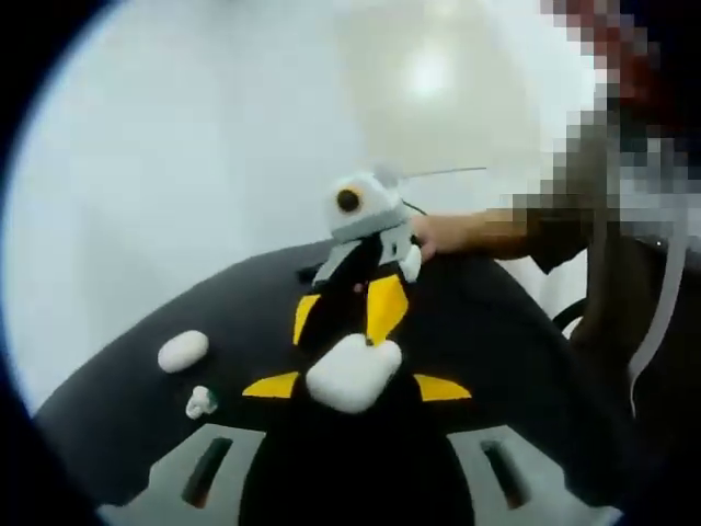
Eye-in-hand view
the surface at (433, 229) distance to camera ... 11.6 in.
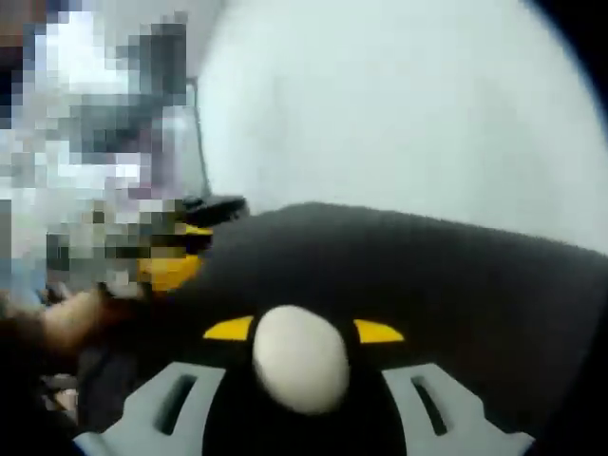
the surface at (244, 132) distance to camera ... 37.4 in.
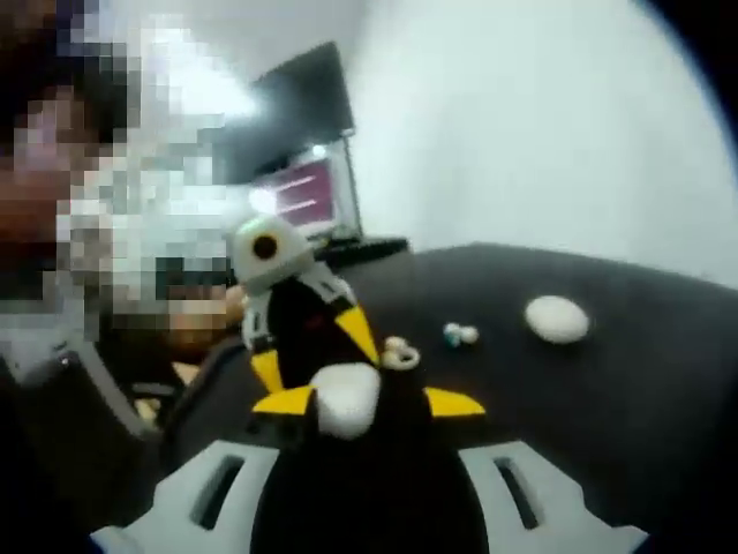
the loose earphones @ (459, 335) distance to camera ... 7.4 in.
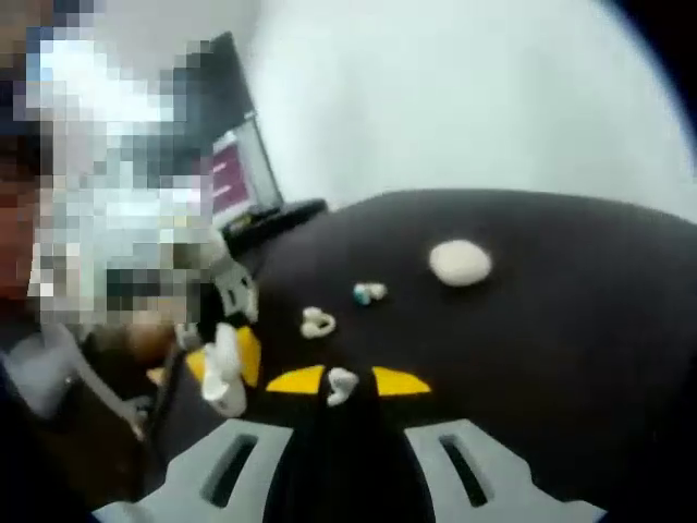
the white earphone @ (341, 384) distance to camera ... 4.7 in.
